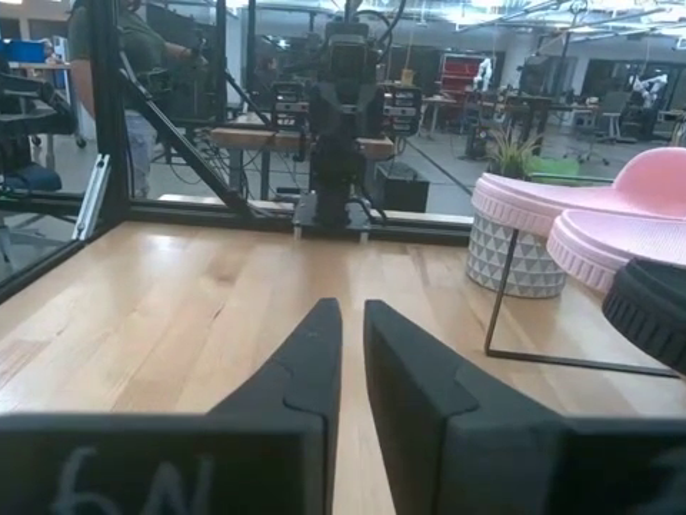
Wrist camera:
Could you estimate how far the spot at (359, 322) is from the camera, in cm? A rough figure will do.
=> 50 cm
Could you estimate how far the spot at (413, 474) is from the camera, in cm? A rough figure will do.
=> 8 cm
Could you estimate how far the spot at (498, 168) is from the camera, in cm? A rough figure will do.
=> 61 cm
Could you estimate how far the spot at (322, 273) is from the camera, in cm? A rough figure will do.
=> 62 cm
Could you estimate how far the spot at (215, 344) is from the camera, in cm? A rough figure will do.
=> 44 cm
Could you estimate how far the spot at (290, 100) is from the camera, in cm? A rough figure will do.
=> 57 cm
